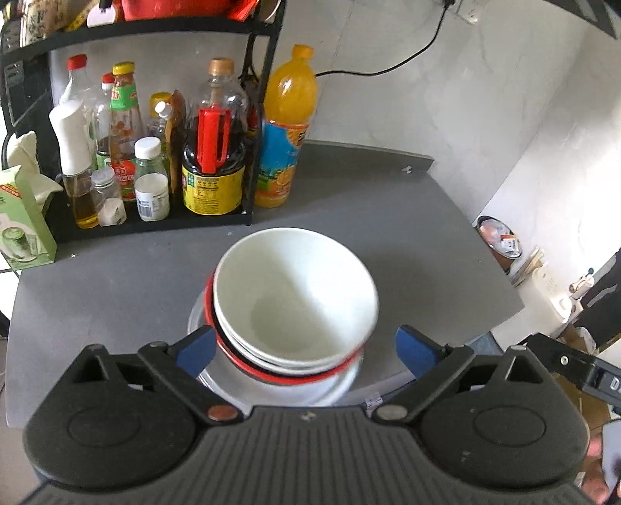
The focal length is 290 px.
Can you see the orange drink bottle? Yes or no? yes
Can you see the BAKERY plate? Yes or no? no
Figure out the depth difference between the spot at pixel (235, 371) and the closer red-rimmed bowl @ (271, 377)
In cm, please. 5.4
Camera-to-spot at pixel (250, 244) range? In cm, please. 29.6
